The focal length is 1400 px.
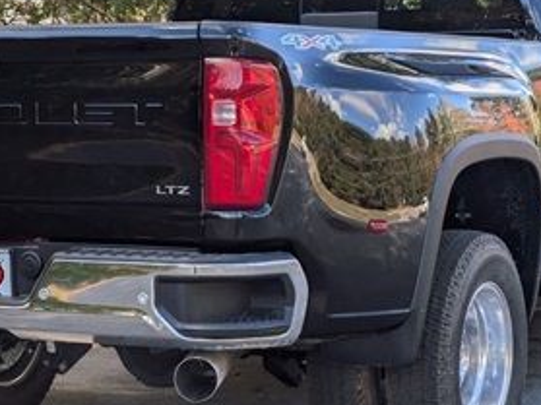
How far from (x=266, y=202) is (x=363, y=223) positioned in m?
0.44

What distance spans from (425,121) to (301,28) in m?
0.68

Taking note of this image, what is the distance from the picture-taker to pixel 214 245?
416cm

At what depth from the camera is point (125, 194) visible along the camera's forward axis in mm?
4270

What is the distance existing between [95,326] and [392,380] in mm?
1176

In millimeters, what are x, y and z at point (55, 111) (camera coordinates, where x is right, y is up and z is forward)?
(-675, 286, 4359)

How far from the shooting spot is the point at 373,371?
192 inches

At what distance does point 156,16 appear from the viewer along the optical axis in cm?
1163

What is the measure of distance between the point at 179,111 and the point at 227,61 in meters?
0.21

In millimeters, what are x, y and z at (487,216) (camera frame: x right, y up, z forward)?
(867, -54, 5642)

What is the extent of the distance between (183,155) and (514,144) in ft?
5.49

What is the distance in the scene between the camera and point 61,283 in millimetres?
4252

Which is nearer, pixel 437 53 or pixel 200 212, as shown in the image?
pixel 200 212

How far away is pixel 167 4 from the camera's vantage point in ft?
37.6

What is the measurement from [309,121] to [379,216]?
48cm

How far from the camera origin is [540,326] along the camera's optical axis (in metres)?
8.15

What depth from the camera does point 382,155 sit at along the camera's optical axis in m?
4.53

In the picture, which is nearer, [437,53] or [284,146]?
[284,146]

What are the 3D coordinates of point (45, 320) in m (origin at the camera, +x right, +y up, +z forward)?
(-0.69, -0.36, 4.29)

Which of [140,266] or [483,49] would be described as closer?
[140,266]

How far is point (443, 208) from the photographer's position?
485 cm
